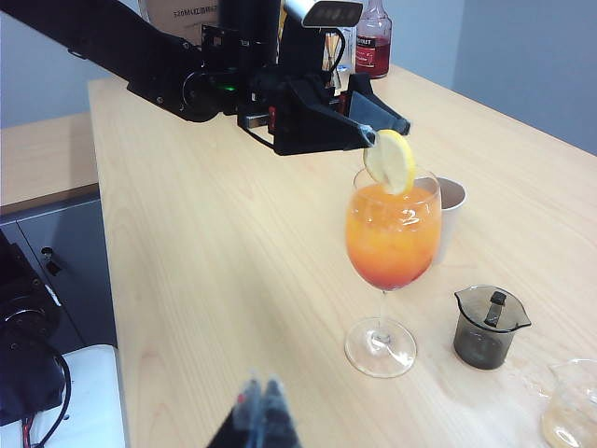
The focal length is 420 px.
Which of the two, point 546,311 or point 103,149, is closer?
point 546,311

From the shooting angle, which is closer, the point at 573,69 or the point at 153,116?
the point at 153,116

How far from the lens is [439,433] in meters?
0.369

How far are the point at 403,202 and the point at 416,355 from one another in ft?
0.612

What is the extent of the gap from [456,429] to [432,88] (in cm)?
85.9

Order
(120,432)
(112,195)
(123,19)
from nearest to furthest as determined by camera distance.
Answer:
(123,19)
(120,432)
(112,195)

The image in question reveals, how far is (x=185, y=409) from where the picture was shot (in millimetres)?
399

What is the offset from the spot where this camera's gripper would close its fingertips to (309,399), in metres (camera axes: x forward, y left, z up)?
(0.305, -0.014, -0.129)

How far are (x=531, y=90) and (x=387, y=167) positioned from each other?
2.119 meters

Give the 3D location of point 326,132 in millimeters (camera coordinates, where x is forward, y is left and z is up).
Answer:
(328, -17, 70)

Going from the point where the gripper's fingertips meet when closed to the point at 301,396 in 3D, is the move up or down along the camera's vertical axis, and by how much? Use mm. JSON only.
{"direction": "down", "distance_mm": 127}

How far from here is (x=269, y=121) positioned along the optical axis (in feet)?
1.126

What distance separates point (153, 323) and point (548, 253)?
19.42 inches

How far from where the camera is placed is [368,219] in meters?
0.322

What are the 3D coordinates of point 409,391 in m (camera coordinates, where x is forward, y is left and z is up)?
(0.402, -0.100, -0.159)

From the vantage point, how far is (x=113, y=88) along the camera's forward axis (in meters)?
1.166

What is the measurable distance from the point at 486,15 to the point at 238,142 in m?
2.009

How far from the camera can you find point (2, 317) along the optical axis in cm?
33.2

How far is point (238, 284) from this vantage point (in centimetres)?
52.8

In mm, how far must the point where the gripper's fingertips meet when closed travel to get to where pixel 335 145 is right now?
257

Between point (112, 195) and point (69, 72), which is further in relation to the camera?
point (69, 72)

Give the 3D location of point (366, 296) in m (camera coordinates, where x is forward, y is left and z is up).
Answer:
(0.501, -0.074, -0.087)

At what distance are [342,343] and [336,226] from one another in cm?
20.5

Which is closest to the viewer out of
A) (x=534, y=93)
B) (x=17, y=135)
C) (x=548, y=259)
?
(x=548, y=259)

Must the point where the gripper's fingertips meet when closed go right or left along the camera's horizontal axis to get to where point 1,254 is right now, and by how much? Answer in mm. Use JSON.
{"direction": "left", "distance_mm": 220}

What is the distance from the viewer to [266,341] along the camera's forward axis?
0.457m

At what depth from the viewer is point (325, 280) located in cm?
52.6
